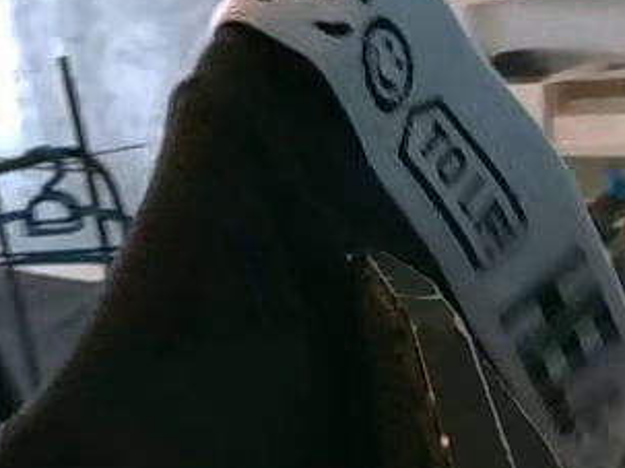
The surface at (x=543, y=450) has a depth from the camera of 8.0 centimetres.
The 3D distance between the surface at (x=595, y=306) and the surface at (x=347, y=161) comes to 6.6 centimetres.
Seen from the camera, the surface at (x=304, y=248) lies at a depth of 11.1 centimetres.
